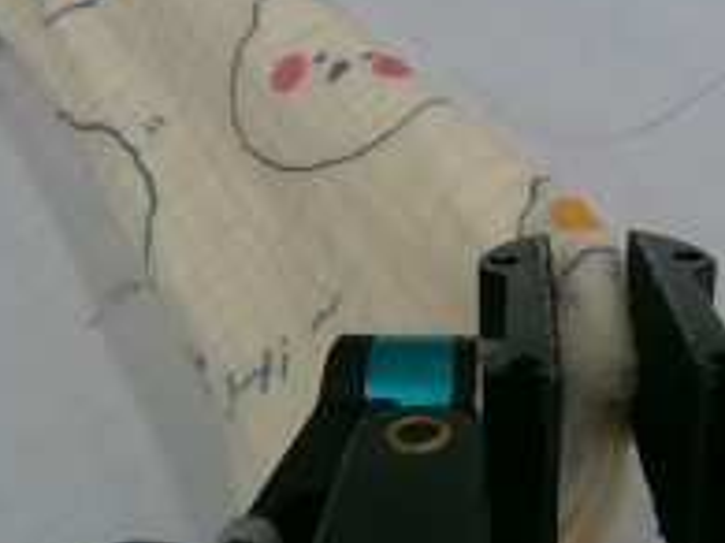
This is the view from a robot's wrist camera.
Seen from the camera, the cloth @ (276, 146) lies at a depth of 16 cm.
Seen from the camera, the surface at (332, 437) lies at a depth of 8 cm.
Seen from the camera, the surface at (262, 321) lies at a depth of 14 cm.
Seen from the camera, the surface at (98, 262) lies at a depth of 21 cm.
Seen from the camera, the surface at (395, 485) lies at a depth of 6 cm.
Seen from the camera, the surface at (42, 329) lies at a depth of 21 cm.
